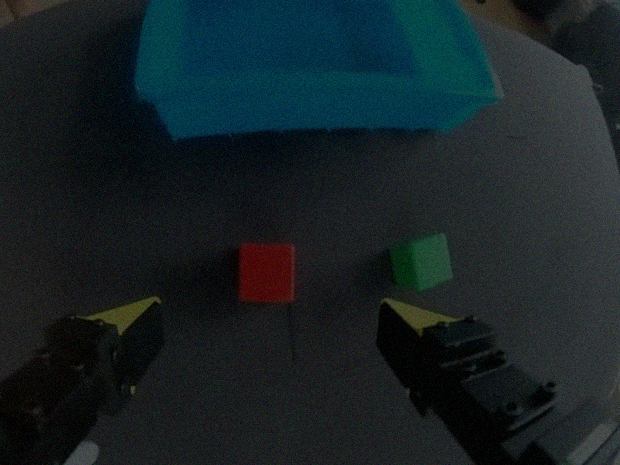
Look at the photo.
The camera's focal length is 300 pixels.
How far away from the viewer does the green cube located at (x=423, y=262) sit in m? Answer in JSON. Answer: {"result_m": 0.162}
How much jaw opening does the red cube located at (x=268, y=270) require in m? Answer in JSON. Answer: {"result_m": 0.031}
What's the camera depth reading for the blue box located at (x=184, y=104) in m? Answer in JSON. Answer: {"result_m": 0.150}
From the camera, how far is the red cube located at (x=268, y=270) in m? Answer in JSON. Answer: {"result_m": 0.155}
